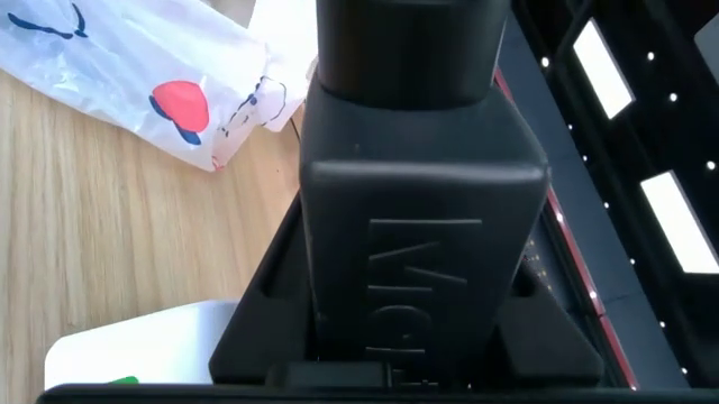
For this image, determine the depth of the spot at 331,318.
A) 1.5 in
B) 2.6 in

B)

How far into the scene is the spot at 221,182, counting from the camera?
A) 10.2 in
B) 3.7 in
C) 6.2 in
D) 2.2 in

A)

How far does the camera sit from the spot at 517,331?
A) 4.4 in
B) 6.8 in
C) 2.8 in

C)

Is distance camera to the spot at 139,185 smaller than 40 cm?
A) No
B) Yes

B)

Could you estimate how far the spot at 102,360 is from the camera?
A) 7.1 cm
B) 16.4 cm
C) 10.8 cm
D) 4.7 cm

C)

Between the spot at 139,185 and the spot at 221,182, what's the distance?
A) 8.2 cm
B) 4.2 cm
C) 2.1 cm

A)

